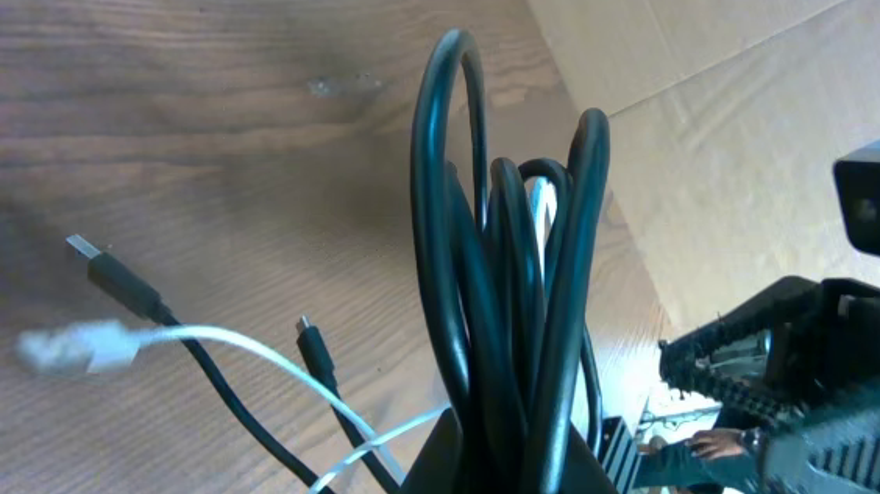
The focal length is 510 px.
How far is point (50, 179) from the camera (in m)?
0.233
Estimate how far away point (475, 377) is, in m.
0.077
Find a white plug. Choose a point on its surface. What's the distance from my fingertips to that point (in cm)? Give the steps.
Where the fingertips would meet: at (497, 434), depth ≈ 9.5 cm
White plug: at (91, 346), depth ≈ 22.6 cm
Ahead = object depth − fingertip depth = 22.6 − 9.5 = 13.1 cm
Right of the fingertips ≈ -18.5 cm
Down from the fingertips ≈ 0.8 cm
Straight-line distance = √(ahead² + right² + down²) = √(13.1² + (-18.5)² + 0.8²) = 22.7 cm
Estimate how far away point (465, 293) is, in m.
0.081
